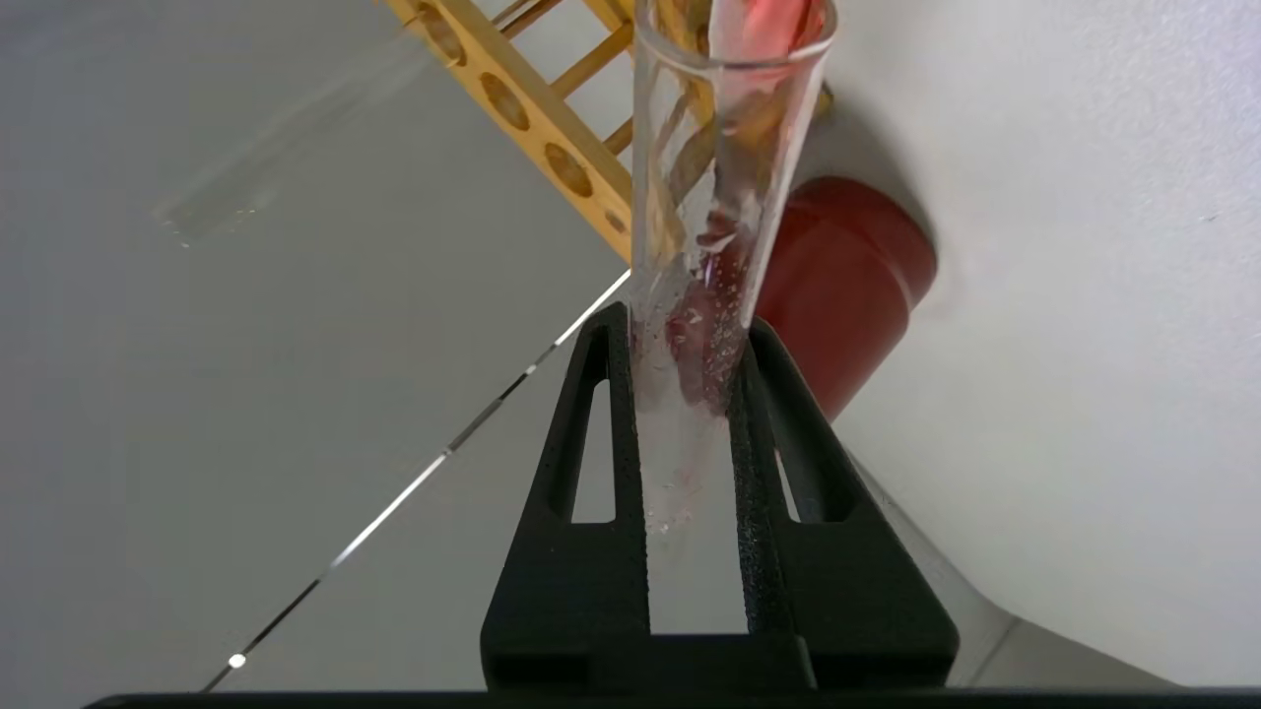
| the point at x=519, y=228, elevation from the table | 6.4 cm |
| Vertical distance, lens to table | 16.4 cm |
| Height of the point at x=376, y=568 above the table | 27.9 cm |
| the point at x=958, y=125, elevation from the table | 0.0 cm |
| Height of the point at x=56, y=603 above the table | 40.7 cm |
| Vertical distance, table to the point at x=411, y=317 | 15.4 cm |
